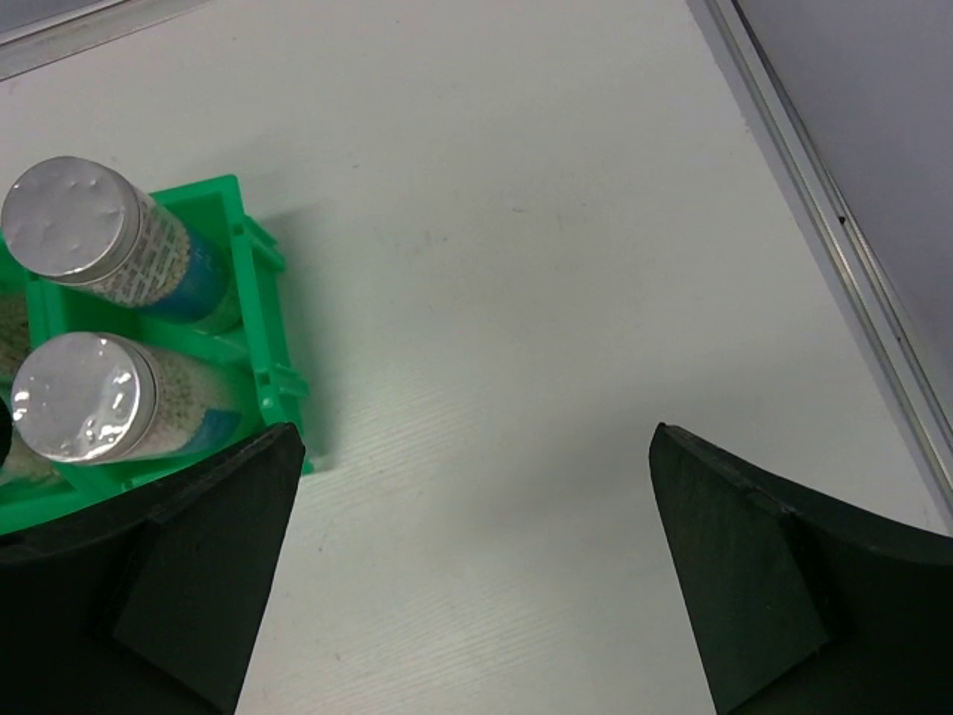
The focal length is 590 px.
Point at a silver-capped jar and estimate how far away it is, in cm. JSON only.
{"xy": [81, 227], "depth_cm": 25.8}
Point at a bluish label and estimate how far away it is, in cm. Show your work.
Position in the image: (197, 297)
Edge pixels: (174, 321), (214, 246)
Apparent size = √((214 − 174)² + (321 − 246)²) = 85 px
Actual size ≈ 5.0 cm
Distance from the camera = focal length × actual size / apparent size = 590 × 5.0 / 85 = 34.7 cm
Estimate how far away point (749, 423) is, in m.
0.39
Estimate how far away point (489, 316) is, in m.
0.40
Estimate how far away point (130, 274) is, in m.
0.28
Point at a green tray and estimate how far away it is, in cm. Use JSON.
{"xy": [253, 349], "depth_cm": 32.6}
